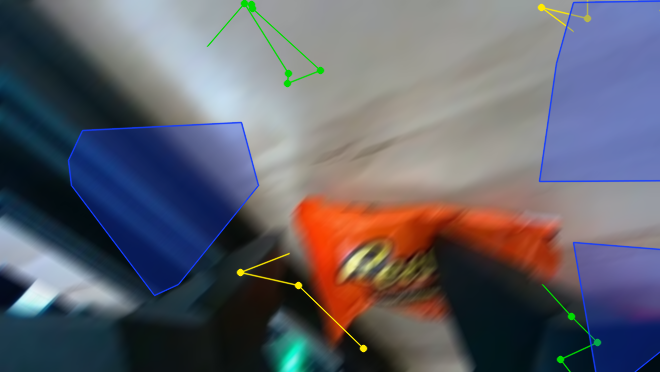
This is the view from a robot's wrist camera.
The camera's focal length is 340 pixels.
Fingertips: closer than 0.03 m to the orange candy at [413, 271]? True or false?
True.
